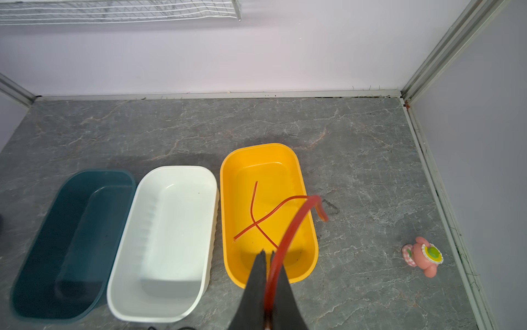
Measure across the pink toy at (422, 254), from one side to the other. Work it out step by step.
Physical size: about 4.6 cm
Edge pixels: (415, 266), (430, 243)
Apparent size = sqrt((430 - 415)^2 + (266 - 243)^2) = 27 px
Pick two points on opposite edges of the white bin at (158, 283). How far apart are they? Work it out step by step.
Physical size: about 17.2 cm
Edge pixels: (121, 238), (212, 249)
Apparent size = sqrt((212 - 121)^2 + (249 - 238)^2) = 92 px
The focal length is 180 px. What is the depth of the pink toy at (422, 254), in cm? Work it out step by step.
Distance = focal length * physical size / apparent size = 180 * 4.6 / 27 = 30.7 cm
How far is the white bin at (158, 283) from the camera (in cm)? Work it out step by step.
Distance = focal length * physical size / apparent size = 180 * 17.2 / 92 = 33.7 cm
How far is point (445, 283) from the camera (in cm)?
34.5
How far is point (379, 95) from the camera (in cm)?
53.7
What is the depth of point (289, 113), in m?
0.512
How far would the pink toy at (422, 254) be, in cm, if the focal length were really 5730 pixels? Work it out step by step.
Distance = focal length * physical size / apparent size = 5730 * 4.6 / 27 = 976.2 cm
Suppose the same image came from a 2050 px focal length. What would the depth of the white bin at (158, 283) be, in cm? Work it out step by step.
Distance = focal length * physical size / apparent size = 2050 * 17.2 / 92 = 383.3 cm
